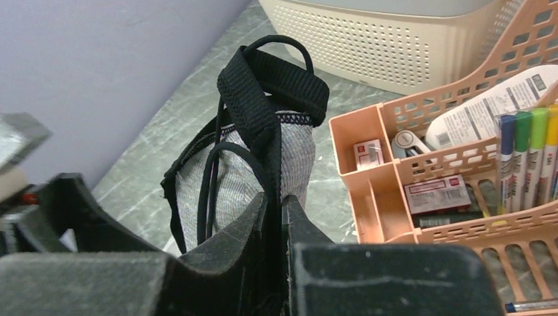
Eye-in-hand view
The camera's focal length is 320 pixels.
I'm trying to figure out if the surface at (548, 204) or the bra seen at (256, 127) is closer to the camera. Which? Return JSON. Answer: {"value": "bra seen at (256, 127)"}
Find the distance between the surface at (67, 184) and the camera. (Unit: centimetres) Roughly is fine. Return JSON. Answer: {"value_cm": 28}
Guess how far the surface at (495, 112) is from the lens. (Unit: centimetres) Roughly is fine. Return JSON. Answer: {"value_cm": 36}
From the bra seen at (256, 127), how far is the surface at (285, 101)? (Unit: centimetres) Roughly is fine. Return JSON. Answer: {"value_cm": 2}
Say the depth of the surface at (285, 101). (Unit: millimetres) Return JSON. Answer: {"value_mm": 148}
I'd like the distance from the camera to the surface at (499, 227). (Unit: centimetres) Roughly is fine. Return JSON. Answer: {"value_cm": 31}
